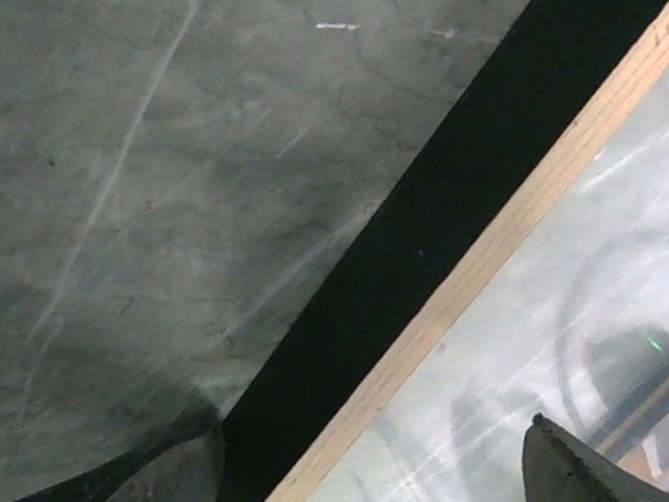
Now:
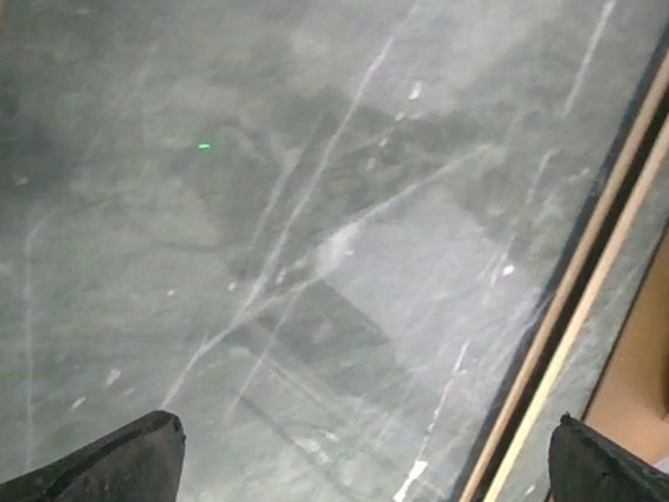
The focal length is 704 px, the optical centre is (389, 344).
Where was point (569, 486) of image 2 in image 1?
on the gripper
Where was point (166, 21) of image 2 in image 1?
[463, 318]
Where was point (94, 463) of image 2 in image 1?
on the gripper
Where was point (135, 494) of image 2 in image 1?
on the gripper
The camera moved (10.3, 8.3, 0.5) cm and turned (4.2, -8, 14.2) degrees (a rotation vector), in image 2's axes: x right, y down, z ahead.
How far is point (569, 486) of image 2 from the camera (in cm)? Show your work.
Match in image 1: it moves with the camera, so can't triangulate
Depth by eye ≈ 13.1 cm
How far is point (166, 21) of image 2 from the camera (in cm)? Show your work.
Match in image 1: (463, 318)
Lens distortion: small
Without the rotation = (463, 318) rotated by (-4.2, 8, -14.2) degrees = (561, 339)
Disparity in x = 561 - 166 = 395 px
Pixels from centre = 561 - 389 = 172 px
Depth = (focal length × move right - pixels from centre × move ahead) / disparity = (704 × 10.3 - 172 × 0.5) / 395 = (7251.2 - 86) / 395 = 7165.2 / 395 = 18.1 cm
